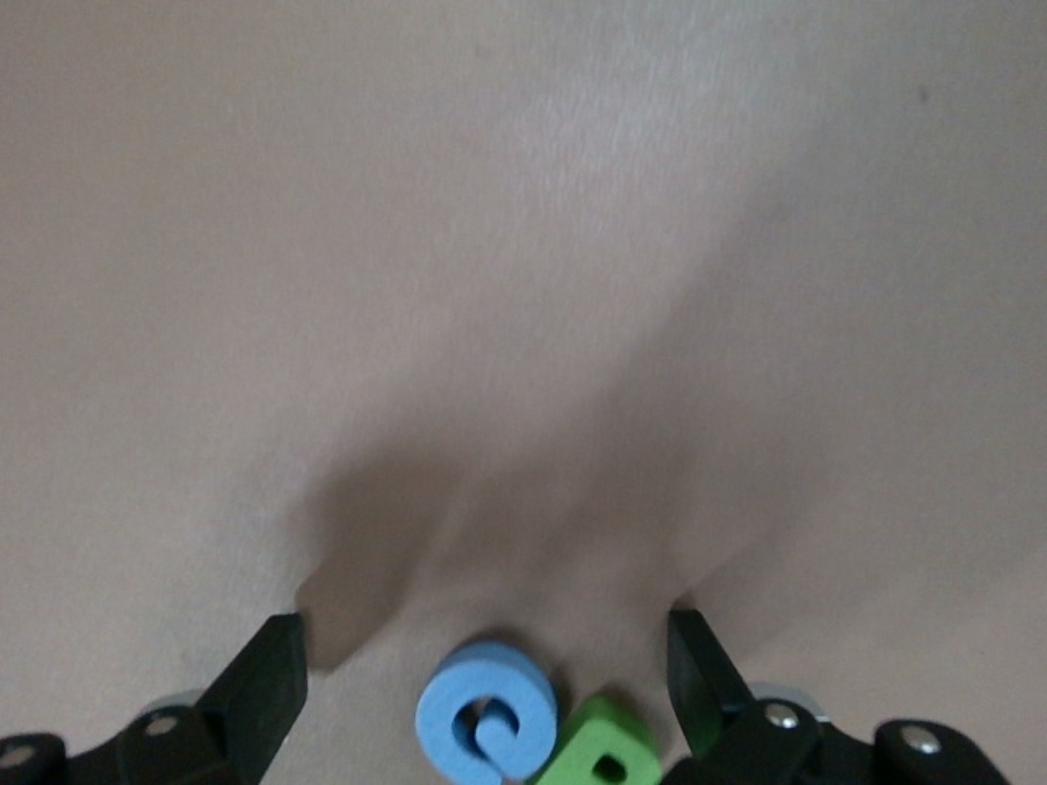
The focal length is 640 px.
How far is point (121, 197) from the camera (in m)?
0.142
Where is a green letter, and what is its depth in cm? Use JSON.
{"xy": [601, 749], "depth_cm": 14.4}
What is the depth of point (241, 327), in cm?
14.3
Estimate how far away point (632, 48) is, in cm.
13.0
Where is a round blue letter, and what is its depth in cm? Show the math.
Pixel: (489, 720)
Endpoints: (416, 713), (557, 713)
Apparent size = 557 - 416 = 141 px
Real size: about 3.2 cm
Distance from the camera = focal length * real size / apparent size = 640 * 3.2 / 141 = 14.5 cm
